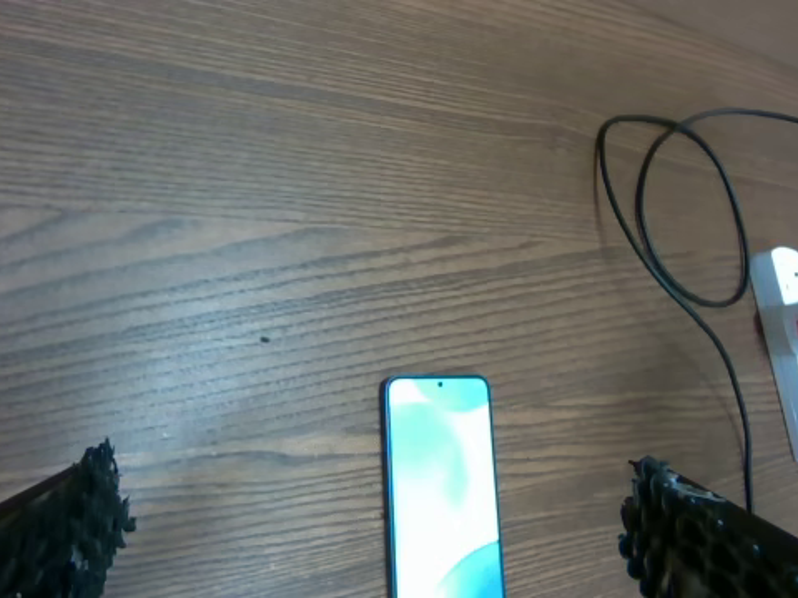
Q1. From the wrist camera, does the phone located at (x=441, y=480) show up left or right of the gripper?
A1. Pretty sure it's right.

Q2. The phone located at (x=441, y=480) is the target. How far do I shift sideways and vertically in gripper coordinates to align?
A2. Go 3.5cm right and 16.3cm down.

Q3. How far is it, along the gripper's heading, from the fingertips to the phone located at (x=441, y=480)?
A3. Looks like 16.8cm.

